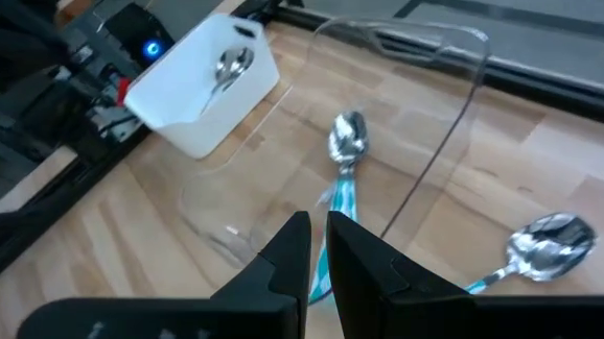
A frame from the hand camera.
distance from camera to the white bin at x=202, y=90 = 55.5 cm.
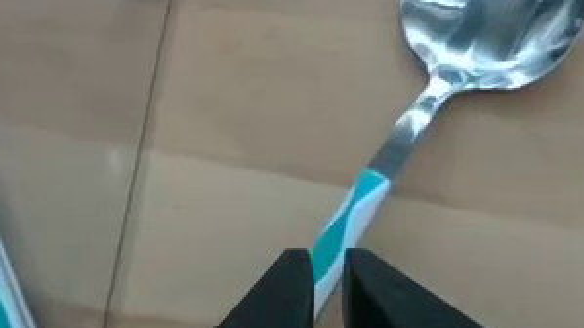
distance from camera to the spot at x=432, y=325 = 7.7 cm.
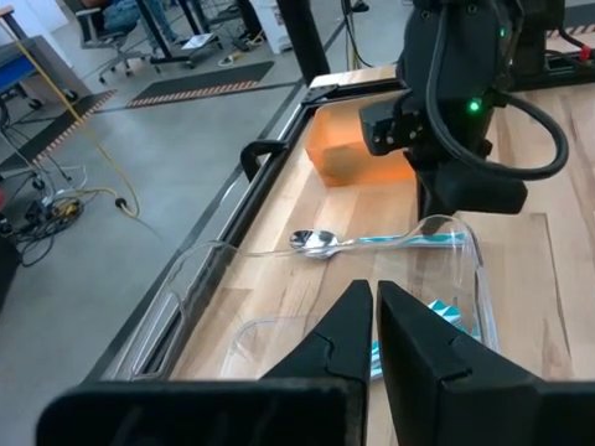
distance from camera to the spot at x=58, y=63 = 427.1 cm.
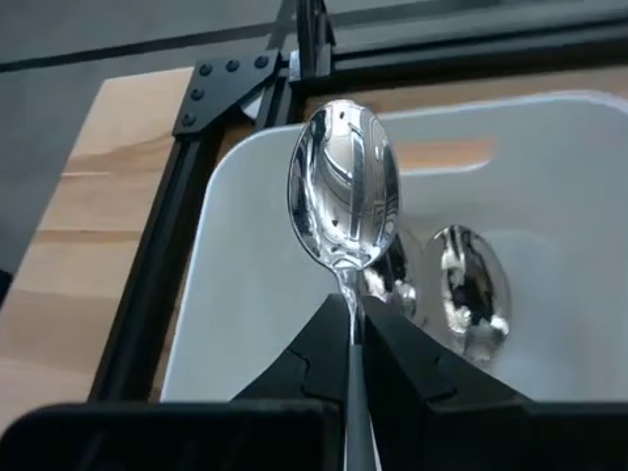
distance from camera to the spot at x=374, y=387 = 8.5 cm.
